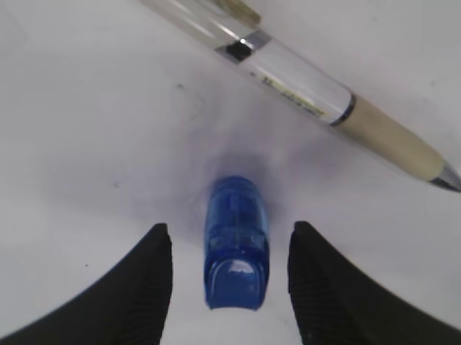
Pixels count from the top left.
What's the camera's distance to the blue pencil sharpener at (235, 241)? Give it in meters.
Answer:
Approx. 0.099 m
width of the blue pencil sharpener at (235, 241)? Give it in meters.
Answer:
Approx. 0.019 m
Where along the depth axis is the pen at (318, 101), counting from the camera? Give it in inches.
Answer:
Approx. 4.1 in
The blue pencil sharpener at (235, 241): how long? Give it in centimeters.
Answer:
Approx. 4.3 cm
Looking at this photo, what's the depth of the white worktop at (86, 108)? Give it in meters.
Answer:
Approx. 0.115 m
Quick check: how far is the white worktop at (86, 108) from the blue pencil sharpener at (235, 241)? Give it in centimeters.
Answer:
Approx. 6.4 cm
